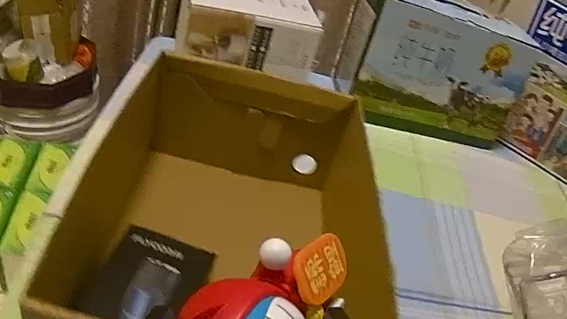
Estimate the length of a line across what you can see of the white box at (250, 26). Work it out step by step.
True size ≈ 19.0 cm
Opposite edges: (180, 10), (320, 43)
Apparent size = √((320 - 180)² + (43 - 10)²) = 144 px
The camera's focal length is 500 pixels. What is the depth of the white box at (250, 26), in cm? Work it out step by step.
Depth = focal length · true size / apparent size = 500 · 19.0 / 144 = 66.0 cm
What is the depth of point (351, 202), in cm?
43.9
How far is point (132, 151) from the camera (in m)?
0.455
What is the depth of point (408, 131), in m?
0.741
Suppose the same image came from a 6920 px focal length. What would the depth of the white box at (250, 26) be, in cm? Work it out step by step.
Depth = focal length · true size / apparent size = 6920 · 19.0 / 144 = 913.1 cm
